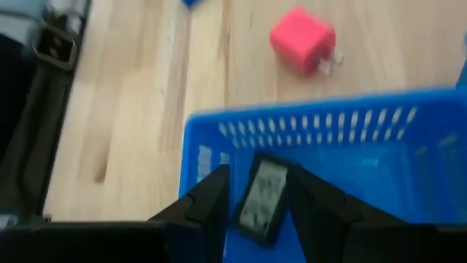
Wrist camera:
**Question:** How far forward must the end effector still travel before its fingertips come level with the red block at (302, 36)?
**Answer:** approx. 9.3 centimetres

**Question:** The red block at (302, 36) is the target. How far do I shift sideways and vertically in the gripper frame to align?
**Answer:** right: 4.0 centimetres, then up: 6.1 centimetres

